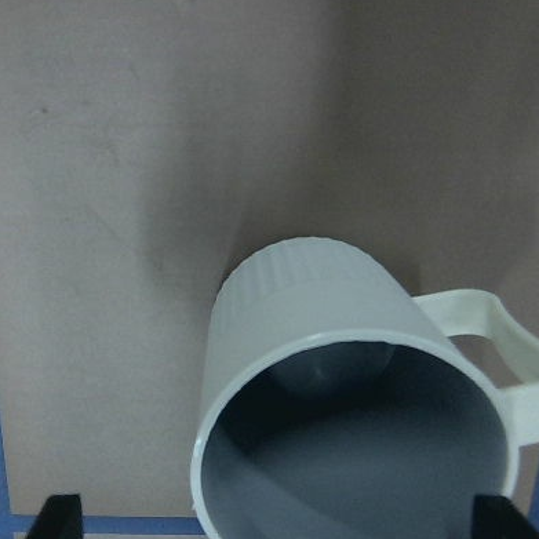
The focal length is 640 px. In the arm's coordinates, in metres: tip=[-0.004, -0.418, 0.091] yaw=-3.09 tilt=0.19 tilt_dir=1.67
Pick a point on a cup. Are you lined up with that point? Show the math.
Cup: at (352, 433)
Going straight down, the gripper lands at: (252, 348)
Gap right in the image ≈ 0.036 m
Gap up in the image ≈ -0.023 m
Image right, in the arm's axes = (cos(yaw), sin(yaw)) = (cos(-3.09), sin(-3.09)) = (-0.999, -0.052)
Image up, in the arm's axes = (-sin(yaw), cos(yaw)) = (0.052, -0.999)
Move = gap right × image right + gap up × image up = 0.036 × (-0.999, -0.052) + (-0.023) × (0.052, -0.999) = (-0.037, 0.021) m
Target = tip + move = (-0.004, -0.418) + (-0.037, 0.021) = (-0.041, -0.397) m
Length of the move = √((-0.037)² + 0.021²) = 0.043 m
Lined up (within 0.02 m)? 0.043 ≥ 0.02, so no
